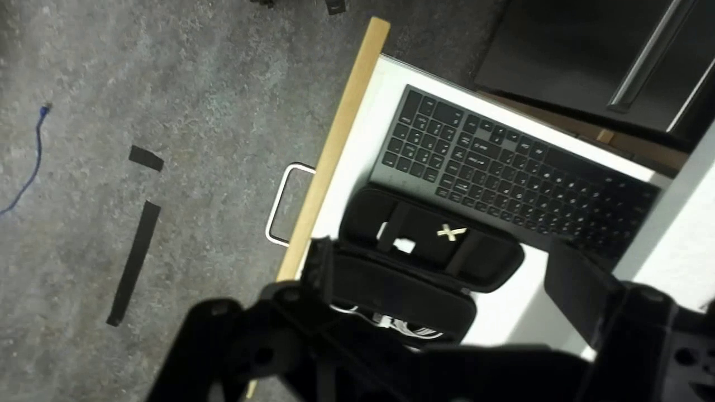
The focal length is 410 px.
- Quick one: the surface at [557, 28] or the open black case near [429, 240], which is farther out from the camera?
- the surface at [557, 28]
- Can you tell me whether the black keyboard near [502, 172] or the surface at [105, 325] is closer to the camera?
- the black keyboard near [502, 172]
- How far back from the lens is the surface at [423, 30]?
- around 114.4 cm
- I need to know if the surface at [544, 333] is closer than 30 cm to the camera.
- no
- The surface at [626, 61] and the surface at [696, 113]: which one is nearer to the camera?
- the surface at [696, 113]
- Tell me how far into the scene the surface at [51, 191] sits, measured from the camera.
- around 127.2 cm
